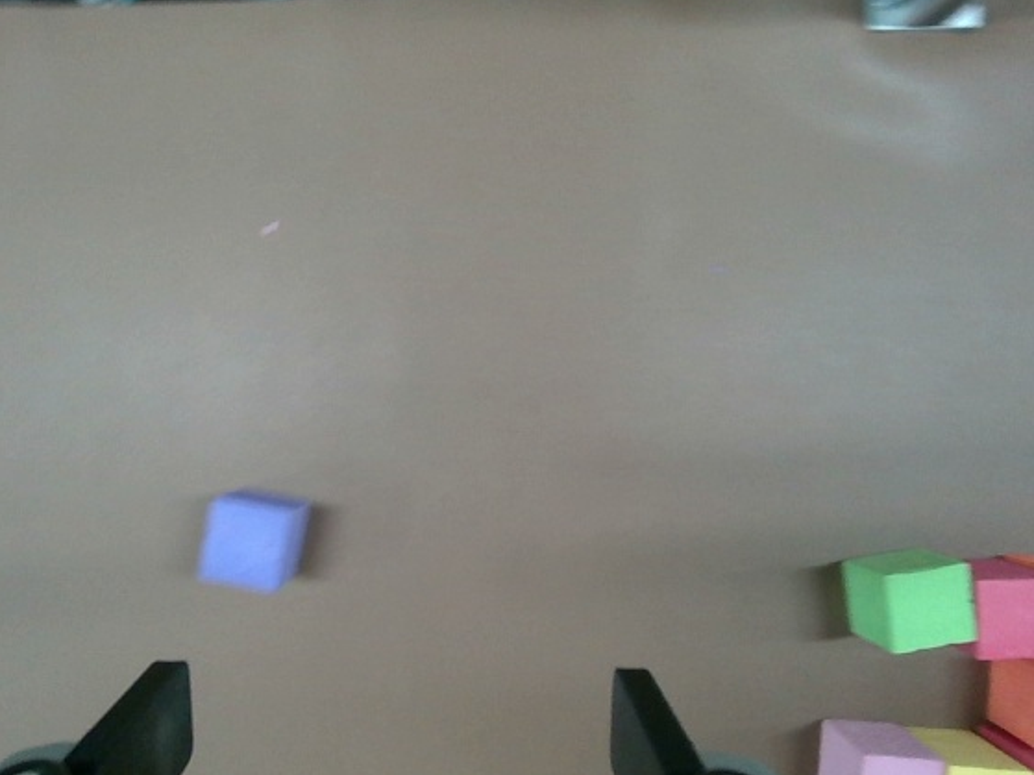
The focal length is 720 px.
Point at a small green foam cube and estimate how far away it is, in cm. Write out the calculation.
Pixel: (909, 600)
Opposite edges: (903, 552), (917, 649)
Apparent span = √((917 - 903)² + (649 - 552)²) = 98 px
Physical span ≈ 7.3 cm
Distance = focal length · physical span / apparent span = 720 · 7.3 / 98 = 53.6 cm
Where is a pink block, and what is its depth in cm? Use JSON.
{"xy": [872, 759], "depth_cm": 52.0}
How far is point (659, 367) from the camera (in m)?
0.57
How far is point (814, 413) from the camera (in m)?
0.57
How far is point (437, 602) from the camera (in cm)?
58.2
